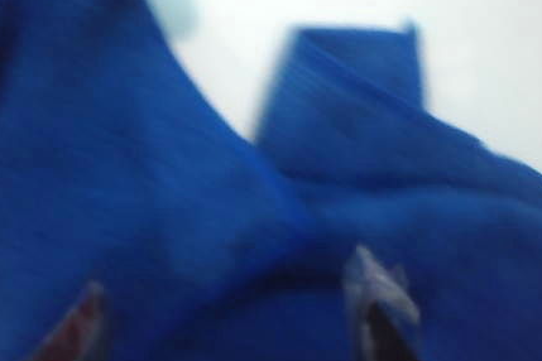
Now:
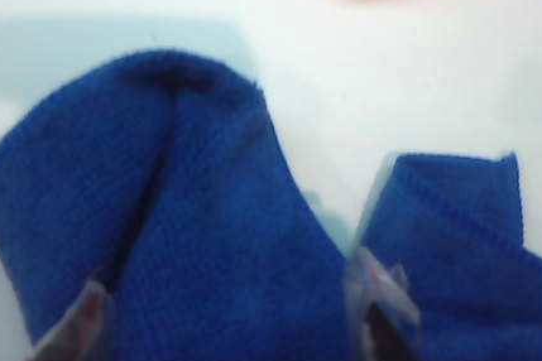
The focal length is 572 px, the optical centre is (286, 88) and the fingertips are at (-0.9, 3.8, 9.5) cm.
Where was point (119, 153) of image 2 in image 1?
out of view
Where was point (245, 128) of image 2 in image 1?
out of view
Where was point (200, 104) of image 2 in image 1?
out of view
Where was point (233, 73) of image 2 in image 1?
out of view
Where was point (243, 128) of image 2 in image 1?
out of view
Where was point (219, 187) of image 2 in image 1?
[79, 60]
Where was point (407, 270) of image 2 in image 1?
[304, 143]
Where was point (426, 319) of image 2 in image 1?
[326, 190]
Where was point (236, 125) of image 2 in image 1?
out of view
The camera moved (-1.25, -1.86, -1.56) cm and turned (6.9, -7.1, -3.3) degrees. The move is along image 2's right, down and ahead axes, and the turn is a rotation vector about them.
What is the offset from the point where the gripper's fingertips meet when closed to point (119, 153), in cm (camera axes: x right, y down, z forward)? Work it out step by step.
Match in image 1: out of view, so can't triangulate
Depth ≈ 14.8 cm
Right of the camera = (x - centre x) × depth / focal length = (119 - 286) × 14.8 / 572 = -4.3 cm
Down from the camera = (y - centre y) × depth / focal length = (153 - 88) × 14.8 / 572 = 1.7 cm
Offset = (right, down, depth) - fingertips = (-4.3, 1.7, 14.8) - (-0.9, 3.8, 9.5) = (-3.4, -2.1, 5.3) cm
Between the fingers? no
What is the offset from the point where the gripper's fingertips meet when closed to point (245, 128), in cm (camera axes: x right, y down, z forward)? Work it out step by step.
Match in image 1: out of view, so can't triangulate
Depth ≈ 15.7 cm
Right of the camera = (x - centre x) × depth / focal length = (245 - 286) × 15.7 / 572 = -1.1 cm
Down from the camera = (y - centre y) × depth / focal length = (128 - 88) × 15.7 / 572 = 1.1 cm
Offset = (right, down, depth) - fingertips = (-1.1, 1.1, 15.7) - (-0.9, 3.8, 9.5) = (-0.2, -2.7, 6.2) cm
Between the fingers? no
